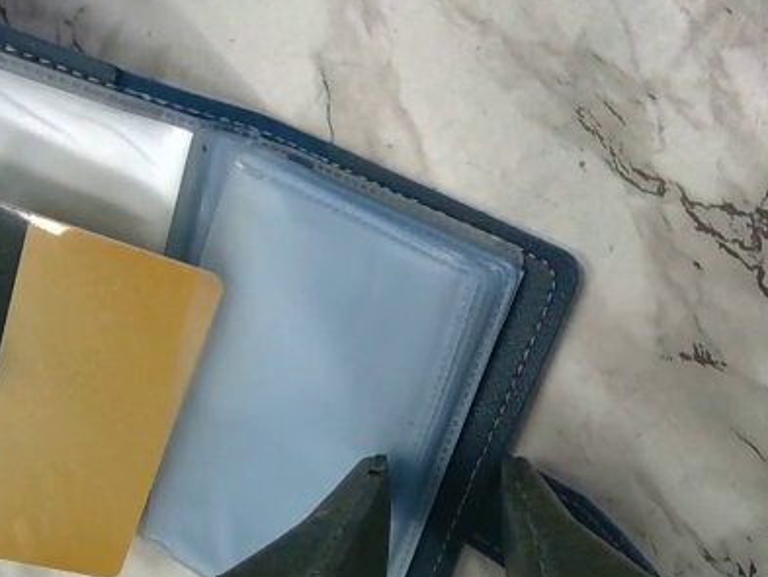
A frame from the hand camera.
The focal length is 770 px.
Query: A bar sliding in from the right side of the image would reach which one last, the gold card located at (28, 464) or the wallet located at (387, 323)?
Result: The gold card.
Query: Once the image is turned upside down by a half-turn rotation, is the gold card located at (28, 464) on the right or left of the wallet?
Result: Right.
